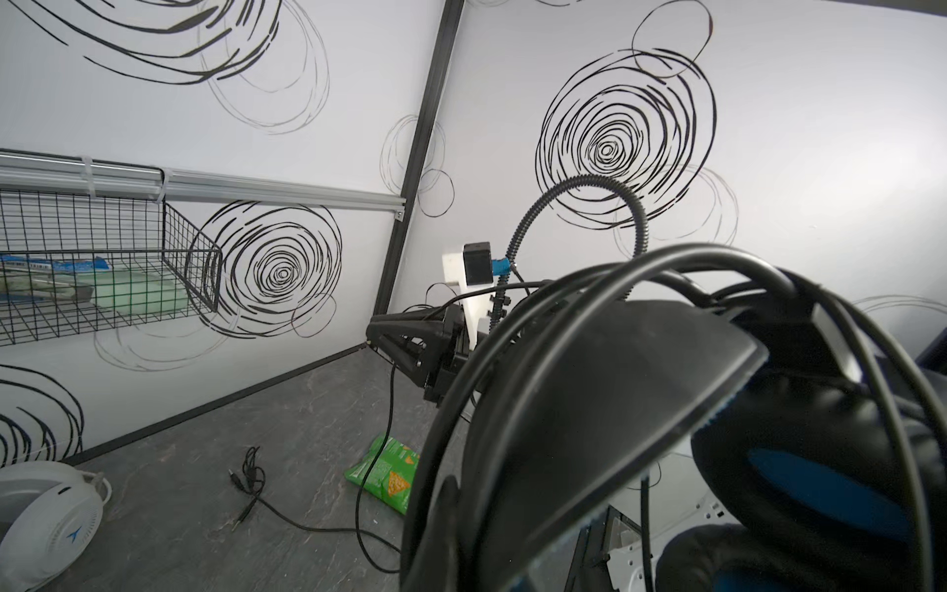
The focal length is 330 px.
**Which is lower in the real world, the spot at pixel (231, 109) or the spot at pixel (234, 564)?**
It's the spot at pixel (234, 564).

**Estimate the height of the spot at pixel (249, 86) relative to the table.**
Its height is 55.4 centimeters.

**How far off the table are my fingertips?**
The tips are 49.4 centimeters up.

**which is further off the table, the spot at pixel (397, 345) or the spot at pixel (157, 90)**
The spot at pixel (157, 90) is higher.

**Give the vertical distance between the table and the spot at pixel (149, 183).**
It's 40.8 centimeters up.

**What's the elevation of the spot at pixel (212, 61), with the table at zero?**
It's 57.0 centimeters up.

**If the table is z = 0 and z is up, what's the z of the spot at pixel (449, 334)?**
Its height is 42.8 centimeters.

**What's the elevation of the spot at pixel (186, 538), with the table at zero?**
It's 0.0 centimeters up.

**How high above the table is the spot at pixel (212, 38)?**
It's 59.5 centimeters up.

